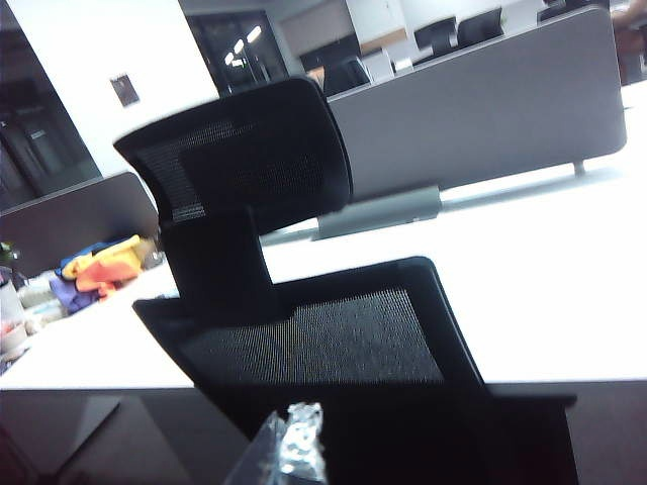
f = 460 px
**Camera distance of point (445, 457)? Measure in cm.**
Depth: 63.7 centimetres.

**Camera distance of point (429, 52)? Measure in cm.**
Depth: 372.6 centimetres.

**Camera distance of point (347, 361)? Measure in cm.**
Depth: 57.8 centimetres.

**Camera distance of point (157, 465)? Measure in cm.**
Depth: 192.6 centimetres.

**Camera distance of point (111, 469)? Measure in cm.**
Depth: 200.7 centimetres.

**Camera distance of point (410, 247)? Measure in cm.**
Depth: 104.3 centimetres.

